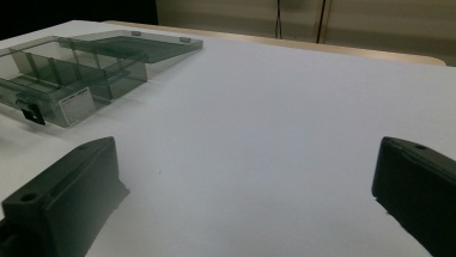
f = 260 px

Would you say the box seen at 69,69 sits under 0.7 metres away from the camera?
yes

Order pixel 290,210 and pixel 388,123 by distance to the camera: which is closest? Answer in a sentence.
Pretty sure it's pixel 290,210.

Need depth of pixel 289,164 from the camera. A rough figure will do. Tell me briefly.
0.21 metres, roughly.

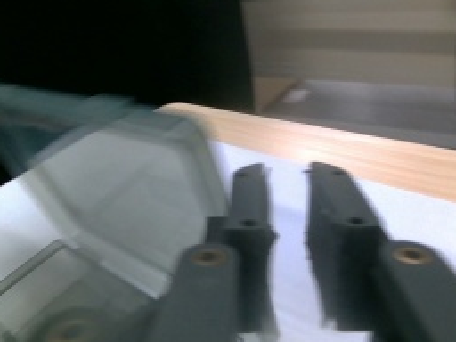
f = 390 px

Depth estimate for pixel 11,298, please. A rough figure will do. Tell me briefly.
Close to 0.28 metres.

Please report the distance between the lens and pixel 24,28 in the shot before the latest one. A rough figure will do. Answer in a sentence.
It's 0.88 metres away.

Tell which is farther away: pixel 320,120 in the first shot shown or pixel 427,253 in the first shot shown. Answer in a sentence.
It would be pixel 320,120 in the first shot shown.

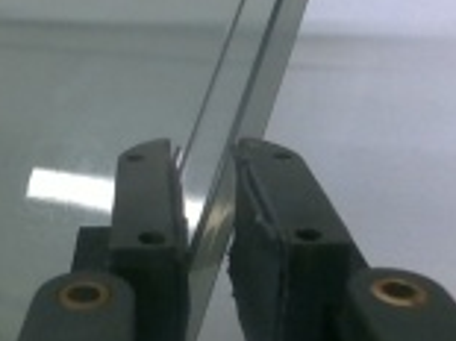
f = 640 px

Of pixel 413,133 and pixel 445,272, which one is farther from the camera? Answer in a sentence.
Pixel 413,133 is further.

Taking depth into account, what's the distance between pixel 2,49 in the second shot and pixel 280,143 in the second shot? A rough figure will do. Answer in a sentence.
They're about 0.66 metres apart.

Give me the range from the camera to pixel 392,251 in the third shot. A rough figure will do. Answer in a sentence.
It's 0.14 metres away.

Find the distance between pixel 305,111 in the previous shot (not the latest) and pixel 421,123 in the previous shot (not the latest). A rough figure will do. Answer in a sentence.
I'd say 0.50 metres.

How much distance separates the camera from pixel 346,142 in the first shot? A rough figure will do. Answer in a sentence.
Its depth is about 0.23 metres.

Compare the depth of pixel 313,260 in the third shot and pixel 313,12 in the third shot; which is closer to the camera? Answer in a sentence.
Pixel 313,260 in the third shot is in front.

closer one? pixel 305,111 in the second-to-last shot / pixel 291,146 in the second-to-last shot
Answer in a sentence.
I'd say pixel 291,146 in the second-to-last shot.

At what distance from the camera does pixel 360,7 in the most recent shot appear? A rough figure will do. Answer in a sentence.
The depth is 0.18 metres.

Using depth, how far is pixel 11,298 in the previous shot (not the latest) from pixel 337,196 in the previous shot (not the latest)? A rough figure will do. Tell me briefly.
About 0.27 metres.

